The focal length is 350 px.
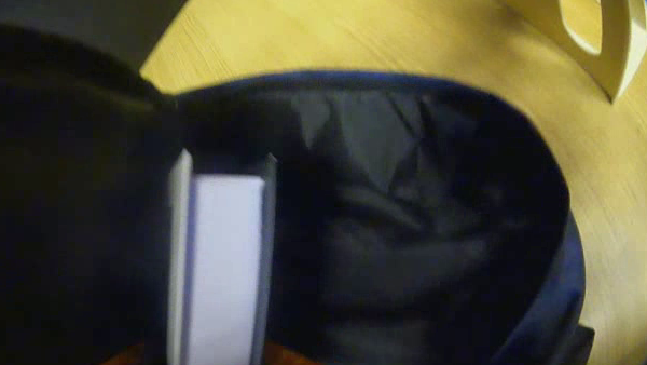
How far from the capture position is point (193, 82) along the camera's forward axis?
371mm

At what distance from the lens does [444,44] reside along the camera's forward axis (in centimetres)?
22.4

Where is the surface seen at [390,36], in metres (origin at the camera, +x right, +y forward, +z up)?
(0.063, 0.246, 0.124)

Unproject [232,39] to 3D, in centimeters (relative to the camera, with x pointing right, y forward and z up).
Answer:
(-8.8, 34.5, 18.0)

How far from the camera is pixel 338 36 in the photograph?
0.893ft

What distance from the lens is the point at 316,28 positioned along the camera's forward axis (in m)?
0.285

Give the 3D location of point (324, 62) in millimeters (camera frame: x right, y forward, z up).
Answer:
(7, 278, 112)

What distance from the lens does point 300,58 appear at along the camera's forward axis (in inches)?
11.47

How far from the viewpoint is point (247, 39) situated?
0.331 meters

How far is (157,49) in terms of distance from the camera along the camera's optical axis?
428mm

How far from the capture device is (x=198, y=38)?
37.9 cm

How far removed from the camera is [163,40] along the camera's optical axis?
0.424 metres
